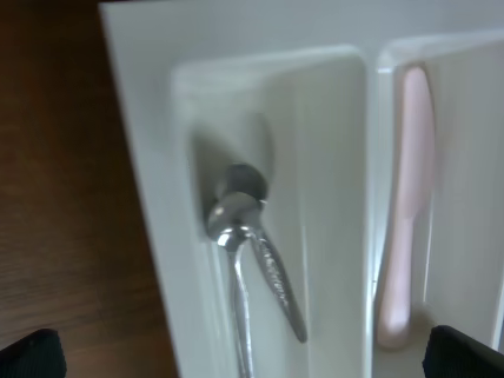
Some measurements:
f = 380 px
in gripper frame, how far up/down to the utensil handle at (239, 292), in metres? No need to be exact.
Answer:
down: 0.06 m
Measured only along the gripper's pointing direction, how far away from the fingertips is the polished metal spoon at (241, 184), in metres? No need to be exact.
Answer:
0.10 m
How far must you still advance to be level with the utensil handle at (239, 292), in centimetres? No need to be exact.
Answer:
10 cm
